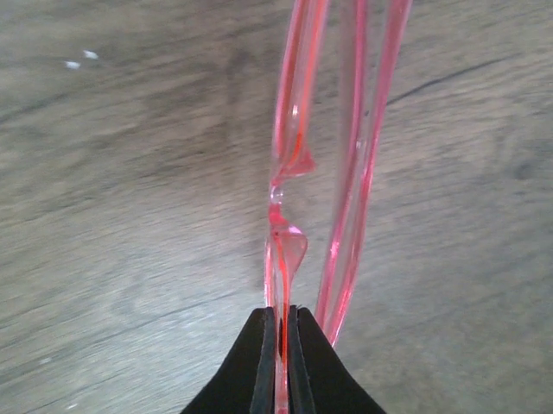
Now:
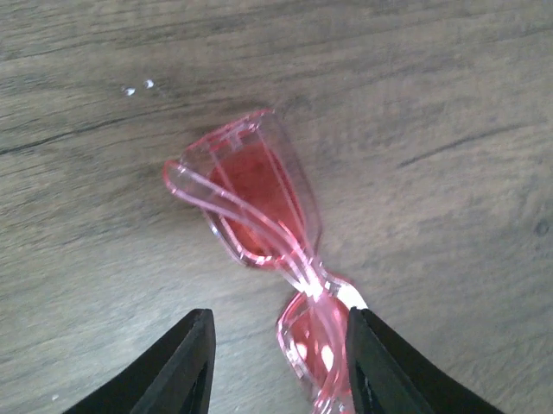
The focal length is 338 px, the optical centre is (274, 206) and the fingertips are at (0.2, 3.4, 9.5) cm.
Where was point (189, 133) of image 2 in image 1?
[137, 101]
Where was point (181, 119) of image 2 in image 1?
[127, 88]
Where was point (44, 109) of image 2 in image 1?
out of view
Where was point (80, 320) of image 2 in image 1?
[59, 290]
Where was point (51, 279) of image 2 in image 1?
[26, 254]
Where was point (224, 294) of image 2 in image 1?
[191, 258]
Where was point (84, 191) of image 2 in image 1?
[43, 167]
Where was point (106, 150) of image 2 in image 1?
[58, 126]
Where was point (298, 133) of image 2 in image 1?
[248, 91]
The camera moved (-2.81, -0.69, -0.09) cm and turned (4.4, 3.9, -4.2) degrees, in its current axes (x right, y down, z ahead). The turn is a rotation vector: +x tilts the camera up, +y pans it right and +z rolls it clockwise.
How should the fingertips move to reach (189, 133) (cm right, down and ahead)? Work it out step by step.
Match in image 1: (137, 101)
Lens distortion: small
With the camera's turn undone = (137, 101) rotated by (-4.4, -3.9, 4.2) degrees = (120, 116)
Disparity in x = 120 - 189 = -69 px
Pixels from centre = 120 - 274 = -154 px
Depth = (focal length × move right - pixels from centre × move ahead) / disparity = (338 × (-2.81) - (-154) × (-0.09)) / (-69) = (-949.78 - 13.86) / (-69) = -963.64 / (-69) = 14.0 cm
Right of the camera = (x - centre x) × depth / focal length = (189 - 274) × 14.0 / 338 = -3.5 cm
Down from the camera = (y - centre y) × depth / focal length = (133 - 206) × 14.0 / 338 = -3.0 cm
From the fingertips = (right, down, depth) - fingertips = (-3.5, -3.0, 14.0) - (0.2, 3.4, 9.5) = (-3.7, -6.4, 4.5) cm
Between the fingers? no
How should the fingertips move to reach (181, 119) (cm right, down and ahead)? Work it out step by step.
Match in image 1: (127, 88)
Lens distortion: small
With the camera's turn undone = (127, 88) rotated by (-4.4, -3.9, 4.2) degrees = (111, 102)
Disparity in x = 111 - 181 = -70 px
Pixels from centre = 111 - 274 = -163 px
Depth = (focal length × move right - pixels from centre × move ahead) / disparity = (338 × (-2.81) - (-163) × (-0.09)) / (-70) = (-949.78 - 14.67) / (-70) = -964.45 / (-70) = 13.8 cm
Right of the camera = (x - centre x) × depth / focal length = (181 - 274) × 13.8 / 338 = -3.8 cm
Down from the camera = (y - centre y) × depth / focal length = (119 - 206) × 13.8 / 338 = -3.6 cm
From the fingertips = (right, down, depth) - fingertips = (-3.8, -3.6, 13.8) - (0.2, 3.4, 9.5) = (-4.0, -7.0, 4.3) cm
Between the fingers? no
